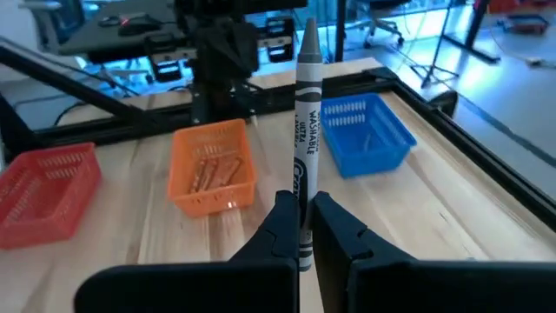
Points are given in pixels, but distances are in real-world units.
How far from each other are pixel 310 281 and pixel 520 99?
268.9cm

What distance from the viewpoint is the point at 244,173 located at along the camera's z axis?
1.451 ft

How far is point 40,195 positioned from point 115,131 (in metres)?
0.16

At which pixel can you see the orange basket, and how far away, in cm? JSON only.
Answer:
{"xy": [209, 169], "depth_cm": 45.5}

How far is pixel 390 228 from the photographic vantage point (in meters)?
0.35

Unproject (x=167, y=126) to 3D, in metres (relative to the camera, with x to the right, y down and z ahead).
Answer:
(-0.224, -0.059, 0.539)

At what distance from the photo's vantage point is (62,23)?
2.07 meters

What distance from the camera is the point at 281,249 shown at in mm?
62

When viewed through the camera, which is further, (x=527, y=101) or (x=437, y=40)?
(x=437, y=40)

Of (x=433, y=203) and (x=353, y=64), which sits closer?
(x=433, y=203)

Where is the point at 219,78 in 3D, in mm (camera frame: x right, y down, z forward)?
(-75, -91, 326)

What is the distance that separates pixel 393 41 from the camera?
127.23 inches

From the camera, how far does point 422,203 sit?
380 millimetres

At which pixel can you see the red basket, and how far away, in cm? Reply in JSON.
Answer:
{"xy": [43, 186], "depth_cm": 44.5}

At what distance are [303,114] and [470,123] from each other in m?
2.34

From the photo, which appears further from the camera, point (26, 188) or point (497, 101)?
point (497, 101)

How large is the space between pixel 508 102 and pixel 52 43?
138.02 inches

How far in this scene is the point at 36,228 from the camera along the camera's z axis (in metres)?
0.34

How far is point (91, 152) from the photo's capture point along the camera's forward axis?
1.402 ft
